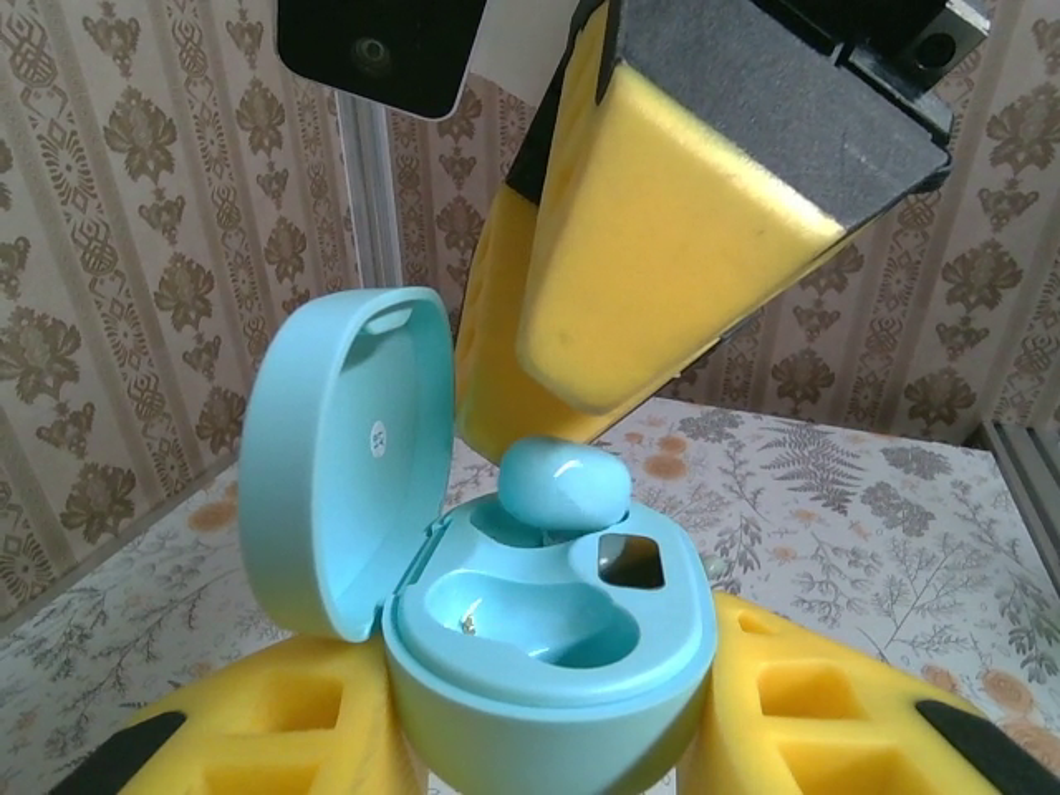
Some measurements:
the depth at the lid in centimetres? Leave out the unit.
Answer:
5.8
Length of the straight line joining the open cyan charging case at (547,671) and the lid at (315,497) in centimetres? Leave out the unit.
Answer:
2.8
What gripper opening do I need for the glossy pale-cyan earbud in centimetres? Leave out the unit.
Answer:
1.3
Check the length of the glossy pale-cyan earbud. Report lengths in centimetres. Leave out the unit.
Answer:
2.0
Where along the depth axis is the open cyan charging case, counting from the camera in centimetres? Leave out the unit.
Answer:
6.3
